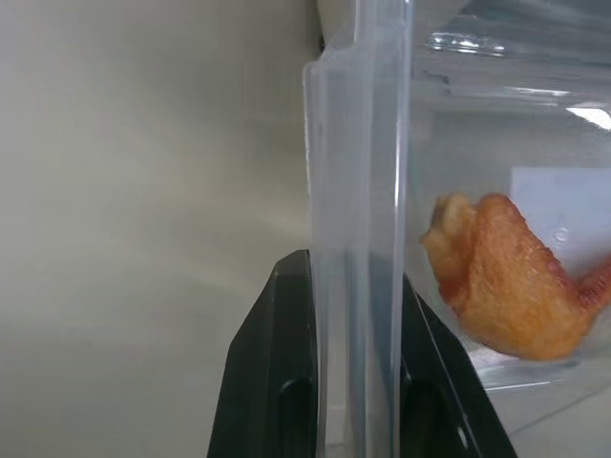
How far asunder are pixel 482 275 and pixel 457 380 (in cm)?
5.9

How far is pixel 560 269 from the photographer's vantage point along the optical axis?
0.117 metres

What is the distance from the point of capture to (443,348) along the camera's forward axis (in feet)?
0.217

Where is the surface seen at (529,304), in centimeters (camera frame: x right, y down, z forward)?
(6.7, 2.2, 11.2)

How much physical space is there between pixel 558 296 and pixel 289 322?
9.2cm

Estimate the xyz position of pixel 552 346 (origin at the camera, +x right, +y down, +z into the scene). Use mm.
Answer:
(77, 36, 115)

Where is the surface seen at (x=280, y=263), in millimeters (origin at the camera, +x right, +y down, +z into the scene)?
(-5, 7, 80)

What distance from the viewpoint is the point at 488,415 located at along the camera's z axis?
0.057 m

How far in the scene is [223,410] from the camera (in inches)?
2.29

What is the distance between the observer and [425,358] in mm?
64

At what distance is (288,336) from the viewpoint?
6.5cm

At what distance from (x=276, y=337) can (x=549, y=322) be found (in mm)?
93

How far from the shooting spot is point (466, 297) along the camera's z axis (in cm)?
11.4

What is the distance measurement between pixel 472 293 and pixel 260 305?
7.2 centimetres

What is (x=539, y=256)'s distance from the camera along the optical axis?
0.113 meters

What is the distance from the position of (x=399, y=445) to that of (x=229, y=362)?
33mm

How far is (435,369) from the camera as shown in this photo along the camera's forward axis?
0.063m

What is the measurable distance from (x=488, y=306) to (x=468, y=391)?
61 millimetres
